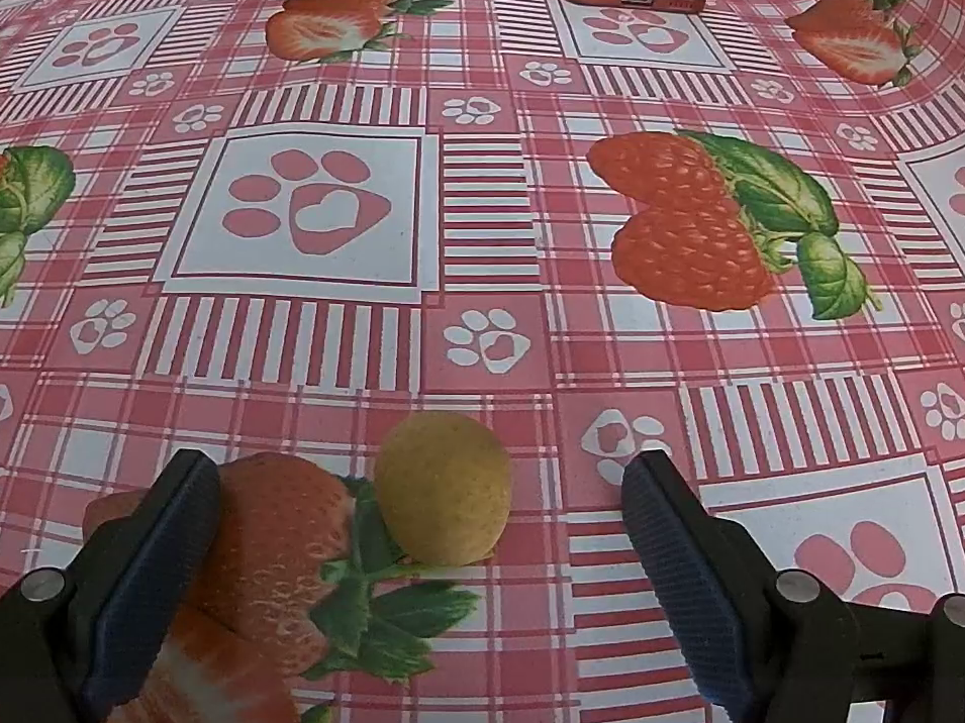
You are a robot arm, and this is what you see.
Edge to edge, the small yellow round fruit at (444,489) spans 2.4 centimetres.
The camera sees the pink strawberry cloth at a depth of 16.1 centimetres.
The small yellow round fruit at (444,489) has a depth from the camera of 10.1 centimetres.
